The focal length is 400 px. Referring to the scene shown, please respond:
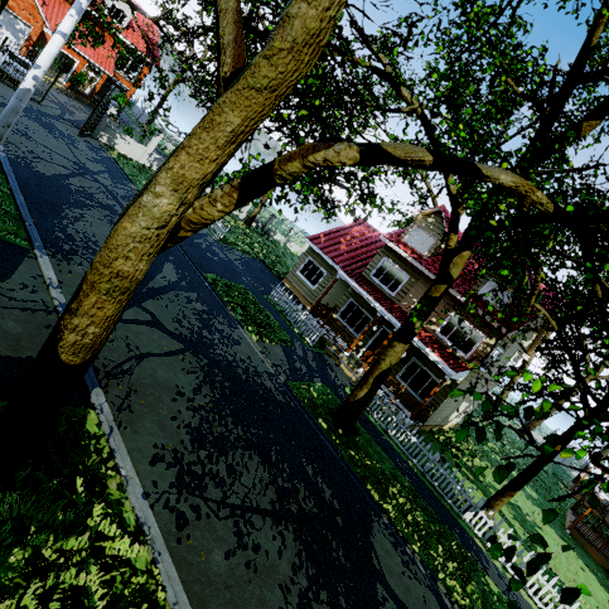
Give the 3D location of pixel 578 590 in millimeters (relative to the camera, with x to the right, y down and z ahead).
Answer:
(2029, 2107, 2928)

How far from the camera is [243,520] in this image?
25.4 ft

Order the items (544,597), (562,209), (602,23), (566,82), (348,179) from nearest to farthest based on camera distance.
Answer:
(562,209) → (348,179) → (602,23) → (566,82) → (544,597)

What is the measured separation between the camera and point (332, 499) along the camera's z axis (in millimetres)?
10152

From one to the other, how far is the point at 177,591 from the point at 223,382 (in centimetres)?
584

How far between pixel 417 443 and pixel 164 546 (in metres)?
11.4

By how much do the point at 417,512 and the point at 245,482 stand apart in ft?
21.9

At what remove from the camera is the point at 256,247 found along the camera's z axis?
29.8 metres

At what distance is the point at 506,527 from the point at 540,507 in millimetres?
9225

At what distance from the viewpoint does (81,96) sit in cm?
3433

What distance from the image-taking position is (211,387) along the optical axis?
10.8 meters

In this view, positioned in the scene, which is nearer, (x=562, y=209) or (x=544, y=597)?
(x=562, y=209)

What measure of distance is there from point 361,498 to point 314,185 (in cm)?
845

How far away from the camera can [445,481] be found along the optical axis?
14.7 meters

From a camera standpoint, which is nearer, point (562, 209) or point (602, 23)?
point (562, 209)

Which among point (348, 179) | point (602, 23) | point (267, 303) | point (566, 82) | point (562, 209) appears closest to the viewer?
point (562, 209)

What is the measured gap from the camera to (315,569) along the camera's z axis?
7.87 m

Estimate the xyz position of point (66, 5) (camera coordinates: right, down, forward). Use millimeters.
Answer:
(-18383, -23297, 31825)

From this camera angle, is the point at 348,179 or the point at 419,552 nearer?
the point at 348,179

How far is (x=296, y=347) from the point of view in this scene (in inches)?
703

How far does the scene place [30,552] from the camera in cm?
508

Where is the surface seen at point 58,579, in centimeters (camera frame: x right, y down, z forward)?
(-284, 318, 504)

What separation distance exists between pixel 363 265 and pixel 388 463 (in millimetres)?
13148
